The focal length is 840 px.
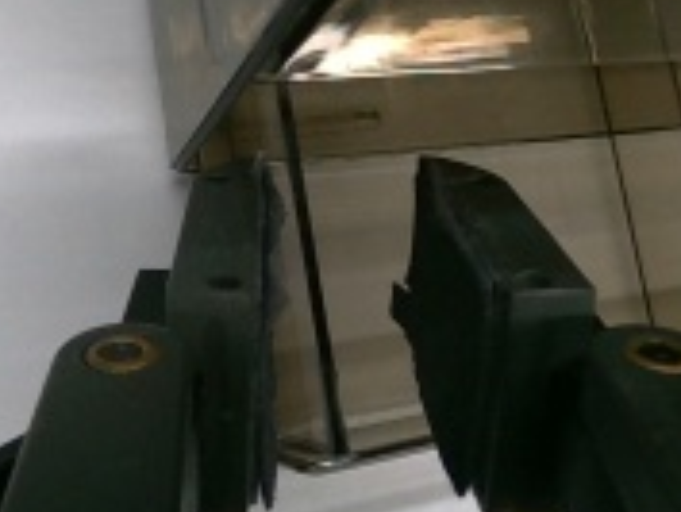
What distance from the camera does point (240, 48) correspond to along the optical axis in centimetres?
8.2

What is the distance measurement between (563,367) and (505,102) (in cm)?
9.5

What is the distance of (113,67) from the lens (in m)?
0.131

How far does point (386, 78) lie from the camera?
0.144 metres

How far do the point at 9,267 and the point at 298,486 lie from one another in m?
0.055

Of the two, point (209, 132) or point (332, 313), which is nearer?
point (209, 132)

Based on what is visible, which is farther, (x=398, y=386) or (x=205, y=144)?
(x=398, y=386)

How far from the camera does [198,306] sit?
69 mm

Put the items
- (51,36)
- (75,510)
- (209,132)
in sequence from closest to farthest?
1. (75,510)
2. (209,132)
3. (51,36)

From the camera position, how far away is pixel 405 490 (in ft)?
0.444

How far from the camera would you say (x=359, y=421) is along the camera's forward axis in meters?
0.134

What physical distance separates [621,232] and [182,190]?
8.1 centimetres

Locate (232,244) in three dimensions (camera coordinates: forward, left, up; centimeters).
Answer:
(7.7, 1.0, 0.1)

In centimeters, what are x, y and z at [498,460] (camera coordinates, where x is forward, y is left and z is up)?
(6.8, -1.2, -1.6)

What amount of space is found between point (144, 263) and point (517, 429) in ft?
0.251

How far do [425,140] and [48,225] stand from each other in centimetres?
6.4

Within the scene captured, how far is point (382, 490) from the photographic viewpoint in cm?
13.4

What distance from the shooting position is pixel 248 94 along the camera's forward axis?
0.359 feet

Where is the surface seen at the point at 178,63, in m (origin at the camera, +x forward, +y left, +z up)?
(0.109, 0.022, 0.026)

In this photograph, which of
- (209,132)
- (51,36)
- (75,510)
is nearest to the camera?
(75,510)

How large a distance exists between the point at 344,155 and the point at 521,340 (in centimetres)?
7.9

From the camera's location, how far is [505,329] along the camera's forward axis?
6.5 centimetres
